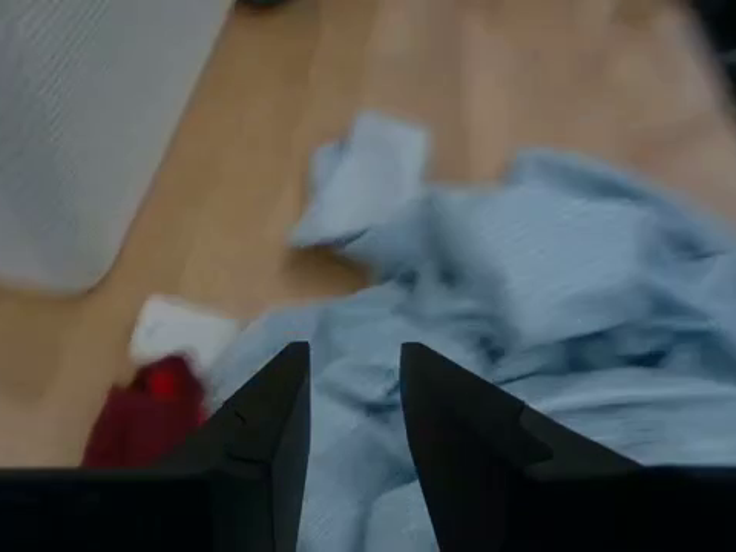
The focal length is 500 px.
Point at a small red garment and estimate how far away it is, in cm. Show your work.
Location: (152, 413)
Edges: (83, 460), (196, 380)
Size in pixels = √((196 − 83)² + (460 − 380)²) = 138 px
Actual size ≈ 5.6 cm
Depth = focal length × actual size / size in pixels = 500 × 5.6 / 138 = 20.3 cm
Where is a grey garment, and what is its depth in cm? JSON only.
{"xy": [569, 282], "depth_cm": 20.3}
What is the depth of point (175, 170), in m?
0.308
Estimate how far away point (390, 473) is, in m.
0.197
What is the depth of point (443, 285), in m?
0.228
